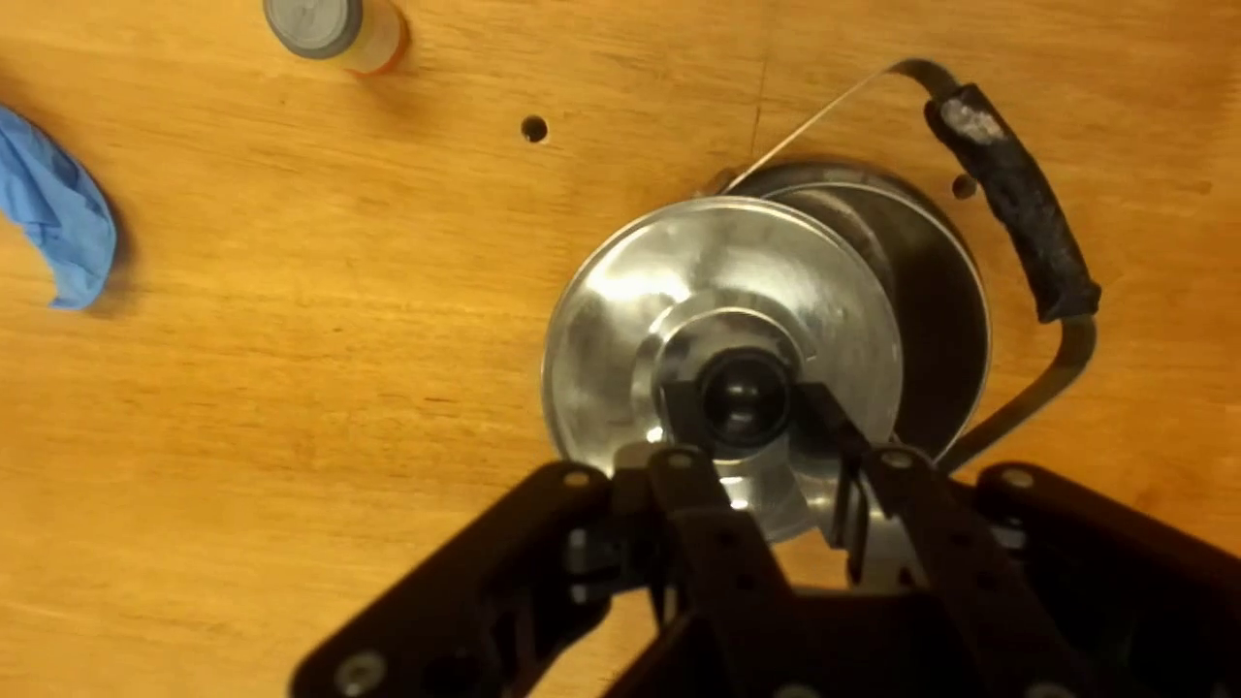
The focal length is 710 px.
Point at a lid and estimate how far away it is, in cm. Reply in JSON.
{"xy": [620, 320], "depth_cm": 17.5}
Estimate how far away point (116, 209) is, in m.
0.267
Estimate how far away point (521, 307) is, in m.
0.272
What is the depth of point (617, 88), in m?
0.252
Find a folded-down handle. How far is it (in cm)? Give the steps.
Location: (1012, 200)
Edge pixels: (953, 91), (1080, 315)
Span in the image = √((1080 - 953)² + (315 - 91)²) = 257 px
Real span ≈ 7.3 cm
Depth = focal length · real span / span in the image = 710 · 7.3 / 257 = 20.2 cm
